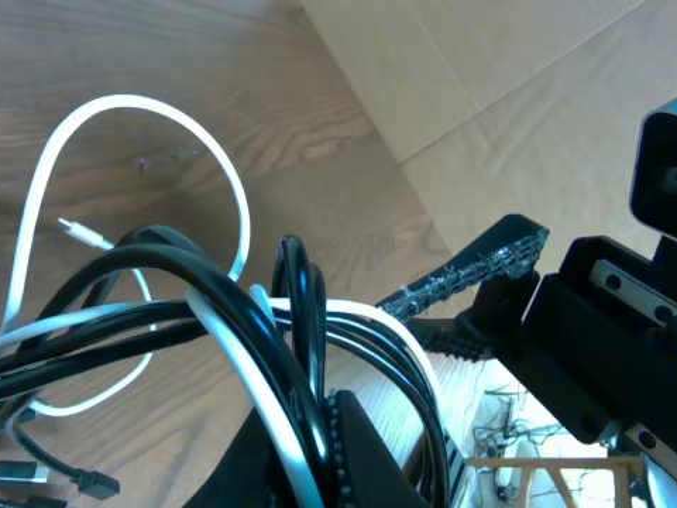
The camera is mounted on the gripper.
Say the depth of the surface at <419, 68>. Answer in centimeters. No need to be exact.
About 79 cm
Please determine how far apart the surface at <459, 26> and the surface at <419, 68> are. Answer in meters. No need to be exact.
About 0.09 m
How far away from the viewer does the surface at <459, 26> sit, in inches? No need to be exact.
About 29 in
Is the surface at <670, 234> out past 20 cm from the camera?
No
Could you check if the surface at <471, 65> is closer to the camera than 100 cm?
Yes
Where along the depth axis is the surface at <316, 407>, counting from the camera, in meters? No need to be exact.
About 0.07 m
